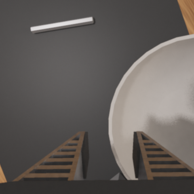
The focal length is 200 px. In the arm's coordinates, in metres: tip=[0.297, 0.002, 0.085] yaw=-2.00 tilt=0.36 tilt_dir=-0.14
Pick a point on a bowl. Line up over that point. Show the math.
Bowl: pixel (185, 105)
Where the gripper would land: (120, 116)
Error right in the image ≈ 0.071 m
Error up in the image ≈ 0.009 m
Image right, in the arm's axes = (cos(yaw), sin(yaw)) = (cos(-2.00), sin(-2.00)) = (-0.416, -0.909)
Image up, in the arm's axes = (-sin(yaw), cos(yaw)) = (0.909, -0.416)
Move = error right × image right + error up × image up = 0.071 × (-0.416, -0.909) + 0.009 × (0.909, -0.416) = (-0.021, -0.068) m
Target = tip + move = (0.297, 0.002) + (-0.021, -0.068) = (0.276, -0.066) m
Distance to move = √((-0.021)² + (-0.068)²) = 0.071 m
Lined up already (within 0.02 m)? 0.071 ≥ 0.02, so no
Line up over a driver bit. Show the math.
Driver bit: pixel (62, 24)
Where the gripper would land: (120, 116)
Error right in the image ≈ -0.066 m
Error up in the image ≈ 0.099 m
Image right, in the arm's axes = (cos(yaw), sin(yaw)) = (cos(-2.00), sin(-2.00)) = (-0.416, -0.909)
Image up, in the arm's axes = (-sin(yaw), cos(yaw)) = (0.909, -0.416)
Move = error right × image right + error up × image up = -0.066 × (-0.416, -0.909) + 0.099 × (0.909, -0.416) = (0.117, 0.019) m
Target = tip + move = (0.297, 0.002) + (0.117, 0.019) = (0.414, 0.021) m
Distance to move = √(0.117² + 0.019²) = 0.119 m
Lined up already (within 0.02 m)? 0.119 ≥ 0.02, so no
